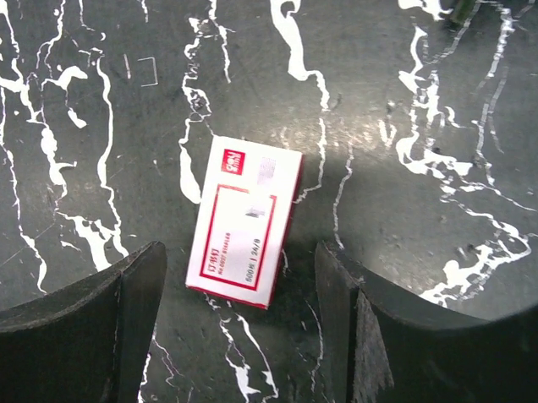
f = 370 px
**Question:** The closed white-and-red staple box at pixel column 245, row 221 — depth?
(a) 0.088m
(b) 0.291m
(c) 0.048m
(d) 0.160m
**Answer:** (d) 0.160m

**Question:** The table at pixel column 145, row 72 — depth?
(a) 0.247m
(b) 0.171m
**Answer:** (b) 0.171m

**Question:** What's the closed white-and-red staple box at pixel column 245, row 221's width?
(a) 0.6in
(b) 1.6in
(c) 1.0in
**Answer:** (b) 1.6in

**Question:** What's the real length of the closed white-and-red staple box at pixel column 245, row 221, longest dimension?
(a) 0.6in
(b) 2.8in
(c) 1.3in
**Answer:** (b) 2.8in

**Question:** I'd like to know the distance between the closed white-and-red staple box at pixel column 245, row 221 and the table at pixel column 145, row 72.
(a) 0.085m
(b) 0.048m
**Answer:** (a) 0.085m

